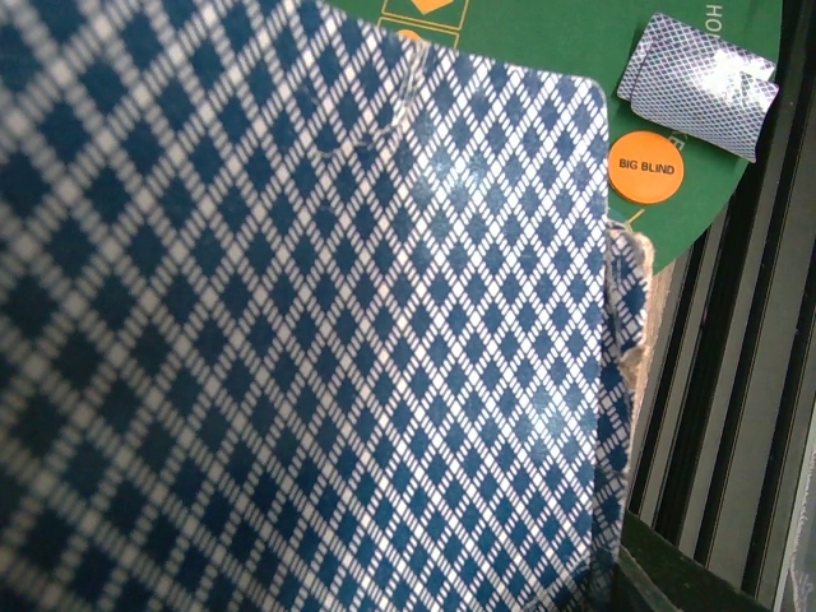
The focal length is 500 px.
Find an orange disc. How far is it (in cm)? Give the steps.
Location: (644, 162)
Endpoints: (647, 131), (647, 204)
Size in pixels = 204 - 131 = 73 px
Real size: about 4.8 cm
Depth = focal length * real size / size in pixels = 500 * 4.8 / 73 = 32.9 cm
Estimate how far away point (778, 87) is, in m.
0.316
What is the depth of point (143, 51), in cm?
4.0
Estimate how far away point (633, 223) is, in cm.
31.3
